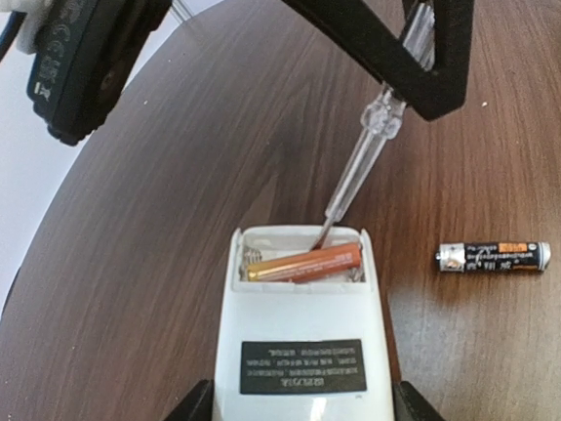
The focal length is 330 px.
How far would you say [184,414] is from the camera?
0.227 feet

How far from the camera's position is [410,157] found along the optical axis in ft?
0.48

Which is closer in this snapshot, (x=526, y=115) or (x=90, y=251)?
(x=526, y=115)

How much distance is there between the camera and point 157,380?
15.0 cm

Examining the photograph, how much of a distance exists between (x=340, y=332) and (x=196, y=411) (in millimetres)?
48

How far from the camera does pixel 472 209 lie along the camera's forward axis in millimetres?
118

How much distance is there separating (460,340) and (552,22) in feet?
0.72

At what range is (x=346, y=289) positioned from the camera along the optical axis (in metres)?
0.10

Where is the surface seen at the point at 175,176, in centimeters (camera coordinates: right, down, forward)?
(-8.2, -2.7, 24.7)

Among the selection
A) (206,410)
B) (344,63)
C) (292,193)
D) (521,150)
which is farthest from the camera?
(344,63)

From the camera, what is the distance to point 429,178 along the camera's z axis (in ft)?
0.45

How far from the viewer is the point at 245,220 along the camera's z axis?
18.0 cm

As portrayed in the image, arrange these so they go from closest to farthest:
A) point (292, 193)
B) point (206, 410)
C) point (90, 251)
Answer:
point (206, 410)
point (292, 193)
point (90, 251)

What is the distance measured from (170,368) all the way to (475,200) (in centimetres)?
16.6

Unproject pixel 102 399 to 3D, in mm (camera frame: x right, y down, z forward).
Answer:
(-114, 116, 163)

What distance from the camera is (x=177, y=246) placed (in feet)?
0.65

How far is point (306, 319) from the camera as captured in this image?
98 mm

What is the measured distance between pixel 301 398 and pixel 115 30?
0.11m

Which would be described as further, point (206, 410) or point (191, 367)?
point (191, 367)

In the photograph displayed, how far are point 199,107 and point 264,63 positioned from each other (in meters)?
0.07

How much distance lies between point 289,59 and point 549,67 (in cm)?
20.3

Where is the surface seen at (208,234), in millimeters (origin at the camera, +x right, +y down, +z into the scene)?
(-43, 14, 190)

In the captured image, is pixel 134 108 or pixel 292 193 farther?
pixel 134 108
